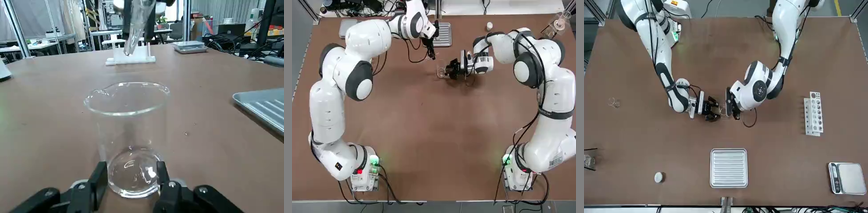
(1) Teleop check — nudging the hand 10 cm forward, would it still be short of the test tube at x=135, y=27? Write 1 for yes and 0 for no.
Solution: 1
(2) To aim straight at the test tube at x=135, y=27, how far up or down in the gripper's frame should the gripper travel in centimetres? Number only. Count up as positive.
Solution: +17.8
